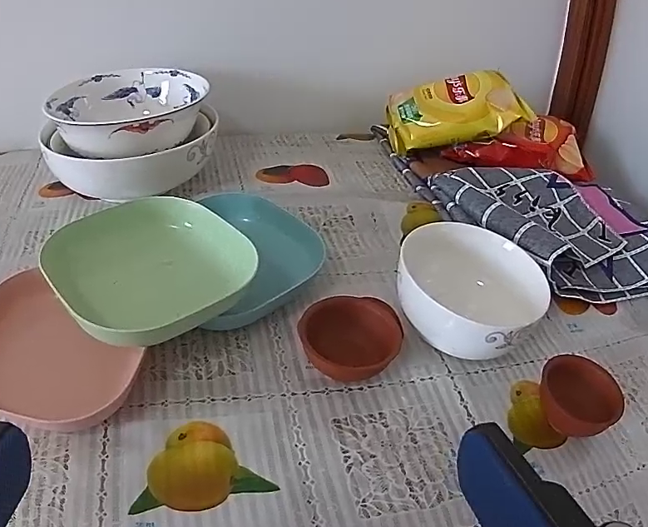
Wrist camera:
Which is farther out, the spot at pixel (432, 50) or the spot at pixel (144, 476)? Return JSON.
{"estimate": "spot at pixel (432, 50)"}
Which is farther out, the spot at pixel (635, 477) or the spot at pixel (433, 30)? Return JSON.
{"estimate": "spot at pixel (433, 30)"}
Which is farther out, the spot at pixel (393, 138) or the spot at pixel (331, 440)? Return JSON.
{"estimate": "spot at pixel (393, 138)"}
What's the depth of the spot at pixel (48, 320) in this frame, in millimetres? Return JSON.
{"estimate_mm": 343}
